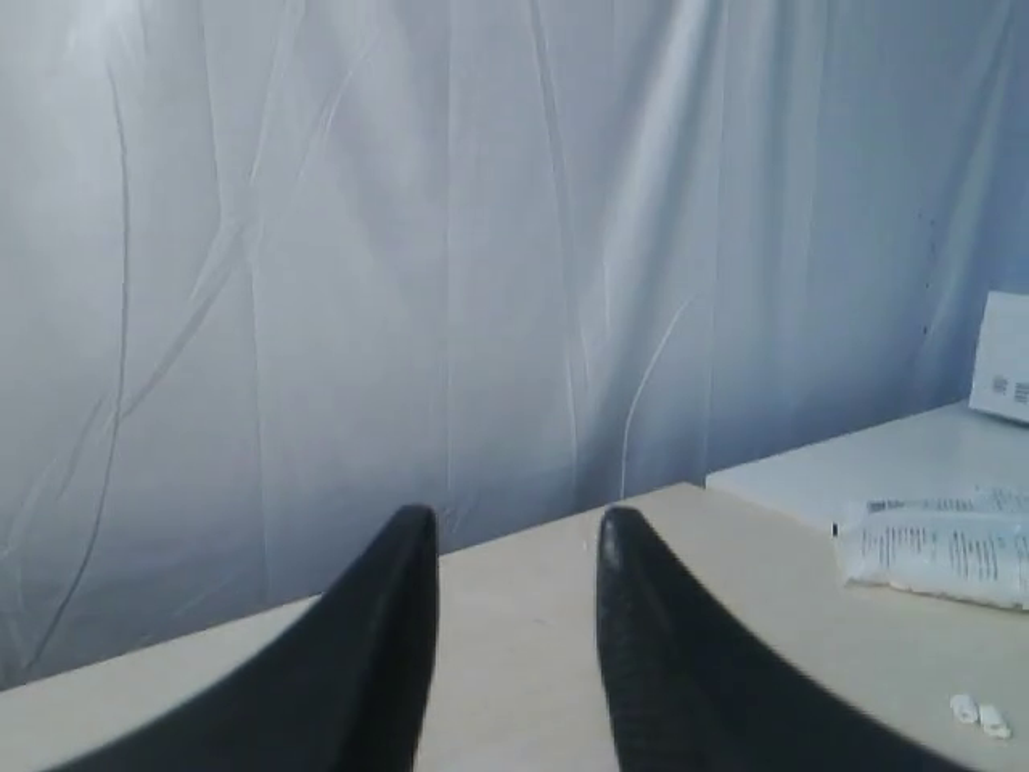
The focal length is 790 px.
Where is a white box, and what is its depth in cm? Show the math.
Position in the image: (1007, 357)
Endpoints: (998, 291), (998, 417)
Apparent size = 417 - 291 = 126 px
Physical size ≈ 21.4 cm
Depth = focal length * physical size / apparent size = 790 * 21.4 / 126 = 134.2 cm
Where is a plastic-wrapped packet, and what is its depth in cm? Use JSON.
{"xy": [941, 549], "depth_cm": 84.0}
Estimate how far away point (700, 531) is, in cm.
98.6
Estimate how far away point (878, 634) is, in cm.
76.8
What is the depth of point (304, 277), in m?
0.885
